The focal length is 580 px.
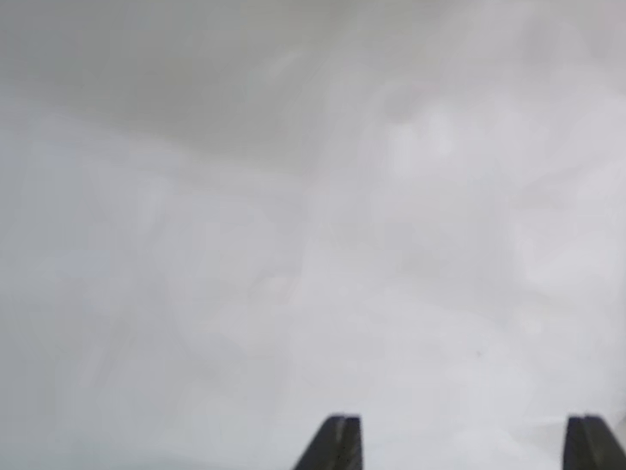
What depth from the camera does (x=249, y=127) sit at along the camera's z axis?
16.5 centimetres

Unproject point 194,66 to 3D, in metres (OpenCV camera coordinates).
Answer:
(-0.029, -0.042, 0.159)

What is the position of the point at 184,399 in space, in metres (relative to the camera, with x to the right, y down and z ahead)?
(-0.036, 0.046, 0.212)

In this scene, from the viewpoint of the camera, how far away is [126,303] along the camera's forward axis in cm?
19.5

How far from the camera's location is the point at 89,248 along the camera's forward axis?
18.6cm

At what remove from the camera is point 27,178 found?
0.18 meters

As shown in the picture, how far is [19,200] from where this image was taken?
0.591 feet

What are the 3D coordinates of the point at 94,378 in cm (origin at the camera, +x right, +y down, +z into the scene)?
(-6.1, 3.8, 21.0)

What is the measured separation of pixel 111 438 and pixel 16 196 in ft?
0.28

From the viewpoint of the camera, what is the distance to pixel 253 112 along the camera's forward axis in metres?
0.16

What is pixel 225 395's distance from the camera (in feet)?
0.69

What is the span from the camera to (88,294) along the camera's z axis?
0.636ft

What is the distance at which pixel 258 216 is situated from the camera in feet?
0.57

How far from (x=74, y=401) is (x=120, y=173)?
3.02 inches

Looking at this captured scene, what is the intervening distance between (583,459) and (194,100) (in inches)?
4.87

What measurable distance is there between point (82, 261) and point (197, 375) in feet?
0.16
